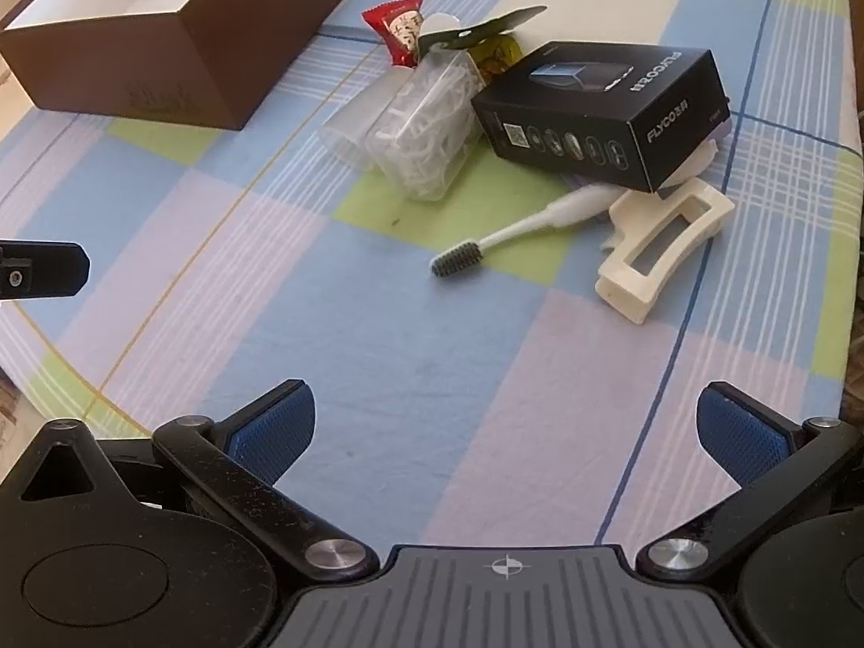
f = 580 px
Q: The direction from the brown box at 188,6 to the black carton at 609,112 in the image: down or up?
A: down
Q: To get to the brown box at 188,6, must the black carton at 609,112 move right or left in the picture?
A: left
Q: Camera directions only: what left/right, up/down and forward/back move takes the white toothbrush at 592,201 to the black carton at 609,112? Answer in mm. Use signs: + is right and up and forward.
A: [3, 40, -41]
